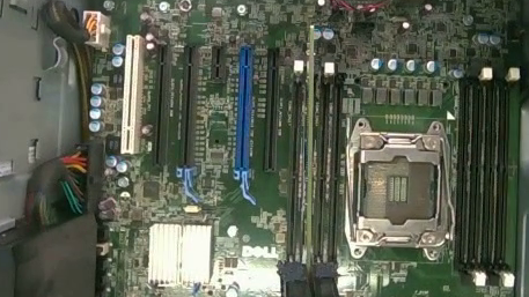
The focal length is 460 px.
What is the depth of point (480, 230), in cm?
33.7
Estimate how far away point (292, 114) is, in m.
0.339
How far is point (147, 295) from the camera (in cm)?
33.6
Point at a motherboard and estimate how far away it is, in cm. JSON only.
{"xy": [277, 128], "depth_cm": 33.9}
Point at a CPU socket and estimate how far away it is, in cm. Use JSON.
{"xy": [397, 201], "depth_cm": 33.6}
